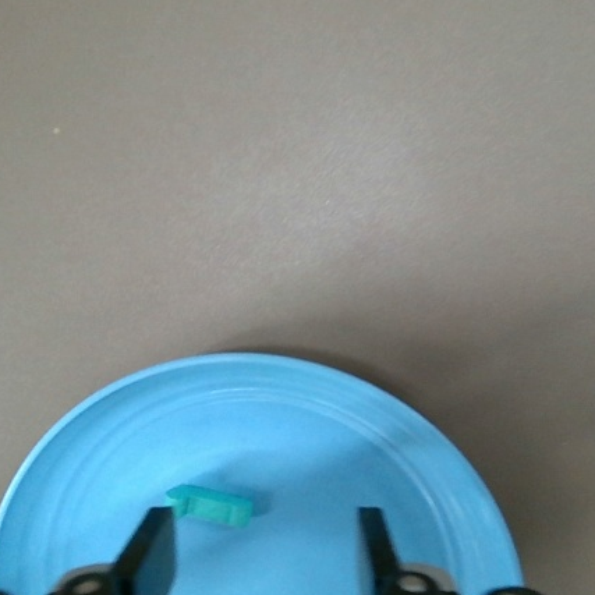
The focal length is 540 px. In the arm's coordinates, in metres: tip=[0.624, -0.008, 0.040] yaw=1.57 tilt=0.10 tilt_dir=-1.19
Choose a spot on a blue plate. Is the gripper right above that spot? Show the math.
Blue plate: pixel (434, 456)
Going straight down, the gripper lands at: (280, 481)
Error right in the picture ≈ 0.055 m
Error up in the picture ≈ 0.015 m
Picture right, in the arm's axes = (cos(yaw), sin(yaw)) = (cos(1.57), sin(1.57)) = (0.001, 1.000)
Picture up, in the arm's axes = (-sin(yaw), cos(yaw)) = (-1.000, 0.001)
Move = error right × picture right + error up × picture up = 0.055 × (0.001, 1.000) + 0.015 × (-1.000, 0.001) = (-0.015, 0.055) m
Goal = tip + move = (0.624, -0.008) + (-0.015, 0.055) = (0.609, 0.047) m
Distance to move = √((-0.015)² + 0.055²) = 0.057 m
Lined up (within 0.02 m)? 0.057 ≥ 0.02, so no
